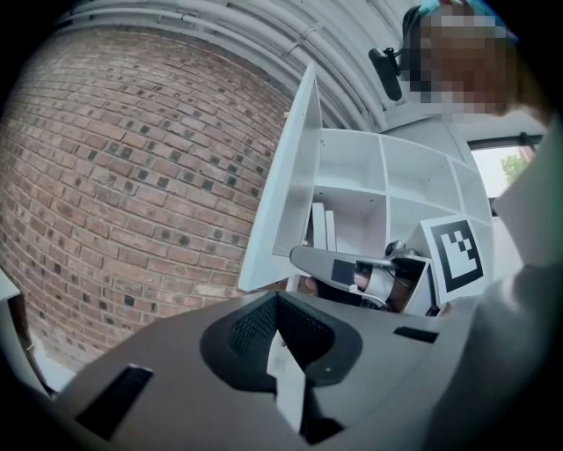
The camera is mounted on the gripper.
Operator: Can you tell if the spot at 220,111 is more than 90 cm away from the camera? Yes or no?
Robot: no
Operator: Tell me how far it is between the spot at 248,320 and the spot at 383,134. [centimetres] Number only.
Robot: 176.3
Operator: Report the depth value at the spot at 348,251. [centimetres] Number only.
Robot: 58.5
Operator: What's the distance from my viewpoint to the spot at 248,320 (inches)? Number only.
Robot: 2.7
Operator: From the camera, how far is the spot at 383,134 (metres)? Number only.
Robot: 1.014
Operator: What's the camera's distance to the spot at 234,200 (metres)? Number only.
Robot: 0.551
